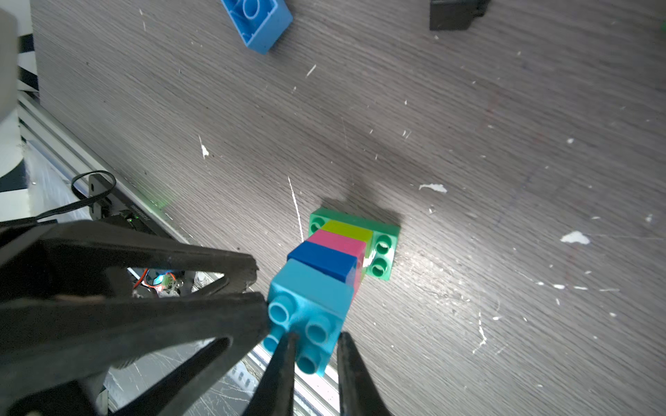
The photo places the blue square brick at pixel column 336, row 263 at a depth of 114 millimetres.
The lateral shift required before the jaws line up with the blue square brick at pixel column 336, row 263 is 7 millimetres right.
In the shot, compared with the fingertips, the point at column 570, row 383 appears lower.
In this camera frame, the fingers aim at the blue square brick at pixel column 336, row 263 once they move up.
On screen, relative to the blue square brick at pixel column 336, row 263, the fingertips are lower.
